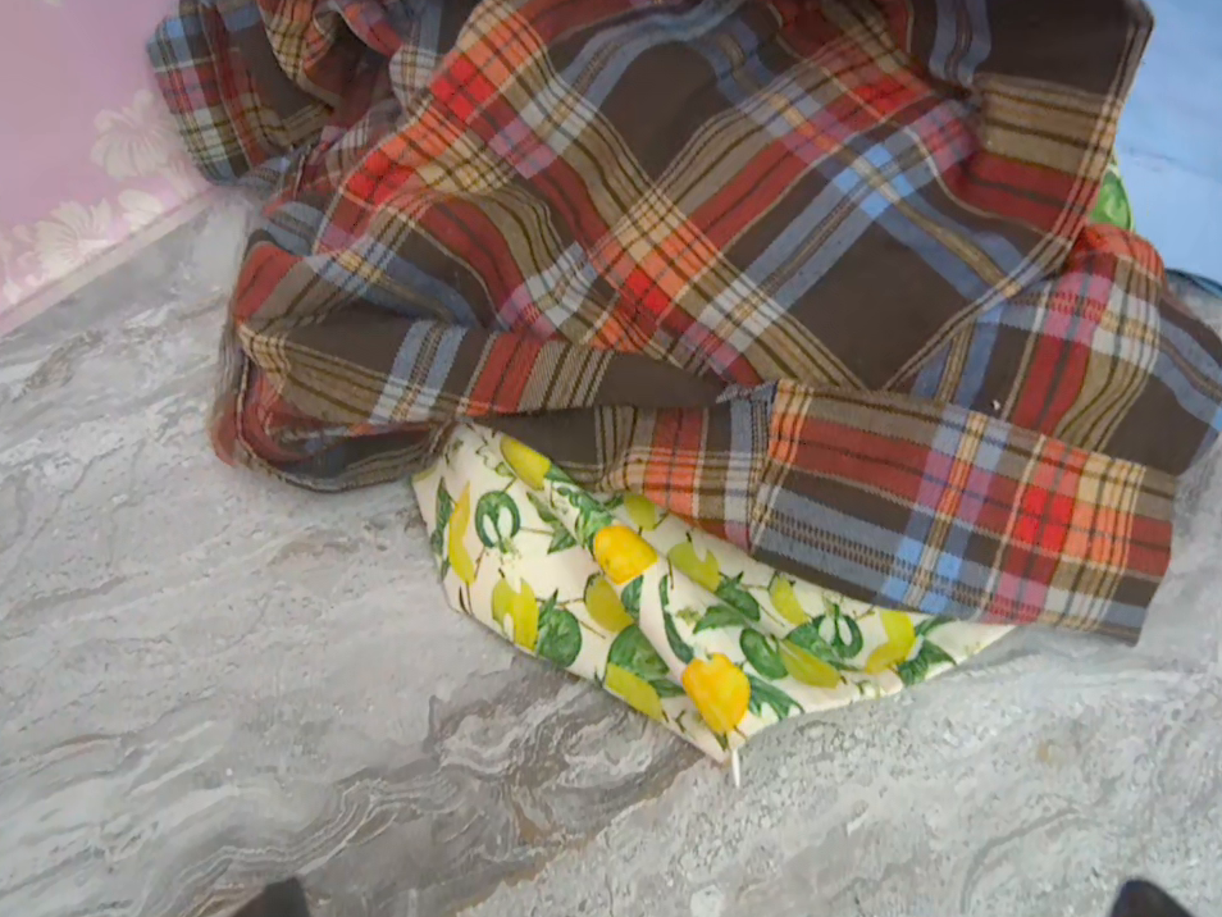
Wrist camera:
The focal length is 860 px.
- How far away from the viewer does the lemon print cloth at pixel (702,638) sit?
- 10.3 in
